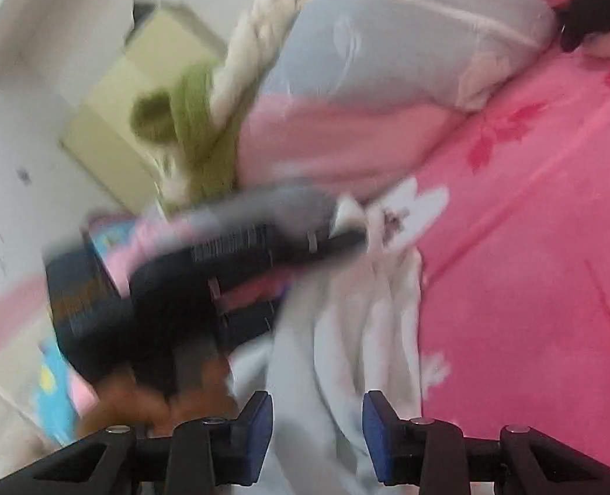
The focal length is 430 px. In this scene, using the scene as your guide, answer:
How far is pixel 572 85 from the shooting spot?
36.1 centimetres

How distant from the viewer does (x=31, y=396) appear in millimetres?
1223

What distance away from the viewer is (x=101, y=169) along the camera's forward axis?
239.1 cm

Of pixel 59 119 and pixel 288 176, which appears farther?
pixel 59 119

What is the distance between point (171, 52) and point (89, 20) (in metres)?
0.943

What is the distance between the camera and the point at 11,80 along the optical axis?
2.290 m

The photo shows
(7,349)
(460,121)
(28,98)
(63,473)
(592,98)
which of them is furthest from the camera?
(28,98)

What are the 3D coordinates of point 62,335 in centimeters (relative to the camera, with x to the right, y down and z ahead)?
(-12.8, 4.3, 20.2)

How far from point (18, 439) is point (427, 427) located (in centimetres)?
149.2

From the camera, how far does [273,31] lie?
23.19 inches

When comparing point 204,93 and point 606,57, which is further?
point 204,93

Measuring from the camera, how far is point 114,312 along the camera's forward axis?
0.213 metres

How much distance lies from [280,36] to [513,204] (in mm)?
452

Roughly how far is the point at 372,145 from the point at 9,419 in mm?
1378

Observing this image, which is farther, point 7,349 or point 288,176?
point 7,349

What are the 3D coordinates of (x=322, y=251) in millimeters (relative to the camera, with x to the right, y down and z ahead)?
(11, 2, 262)

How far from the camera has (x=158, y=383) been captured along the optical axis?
21.7 cm

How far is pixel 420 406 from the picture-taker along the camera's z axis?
0.198 m

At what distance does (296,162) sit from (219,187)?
119 millimetres

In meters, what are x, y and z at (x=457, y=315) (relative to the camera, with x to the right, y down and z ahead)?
(0.087, 0.038, 0.237)

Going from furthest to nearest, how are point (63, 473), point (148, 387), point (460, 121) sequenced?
point (460, 121) → point (148, 387) → point (63, 473)

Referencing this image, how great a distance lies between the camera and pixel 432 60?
46.6 centimetres

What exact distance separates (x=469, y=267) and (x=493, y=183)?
0.112m
